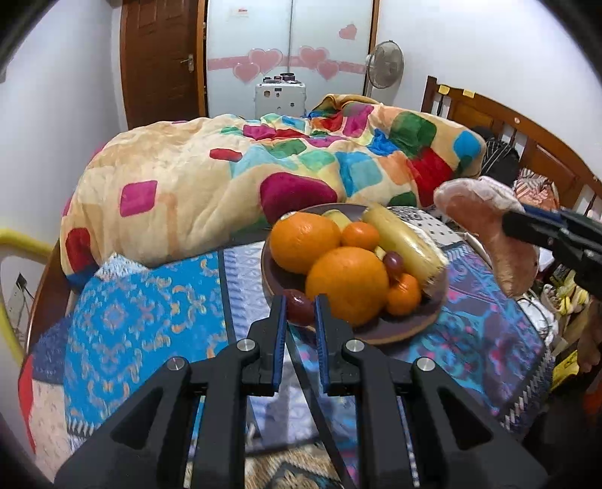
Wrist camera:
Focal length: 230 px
I need the actual distance from the plate near 395,331 to the blue patterned sheet near 143,301, not the on-screen one. [cm] A rough figure will do.
24
Check the photo: how much farther is the plate near 395,331 than the spot at 307,425 in cm? A rough figure will do.
4
Need to know if the spot at 193,223 is further from the camera than the blue patterned sheet near 143,301. Yes or no?
Yes
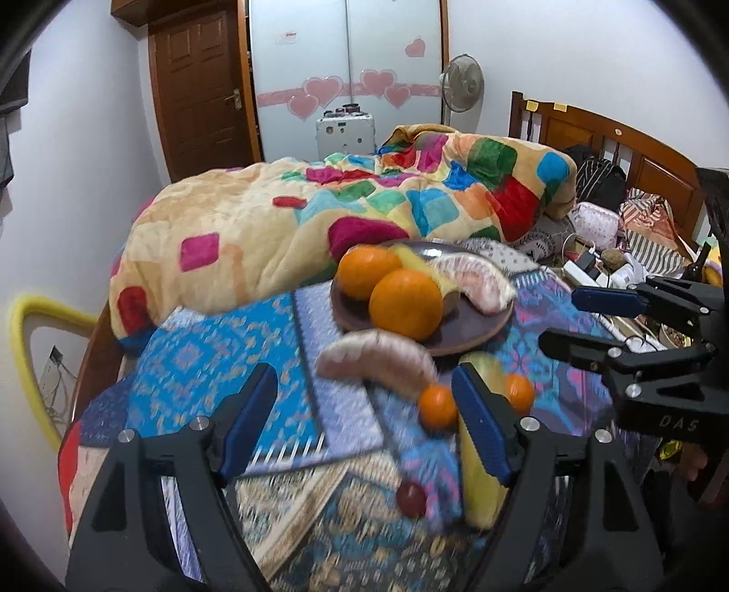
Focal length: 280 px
I need the actual distance from the spot at 414,371 to the red grape near 411,498, not the on-screen one. [cm] A rough figure will do.
9
Check the photo: how much farther is the spot at 403,435 than the red grape near 411,498 in cm? A rough figure will do.
5
Need to know if the yellow fruit near 482,482 is further from the camera than the spot at 230,252. Yes or no?
No
